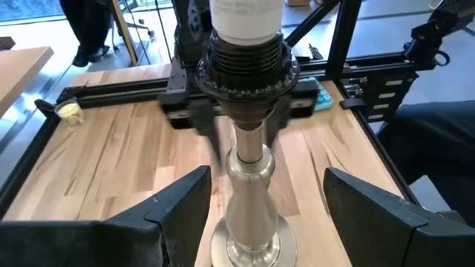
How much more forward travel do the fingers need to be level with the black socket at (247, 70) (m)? 0.07 meters
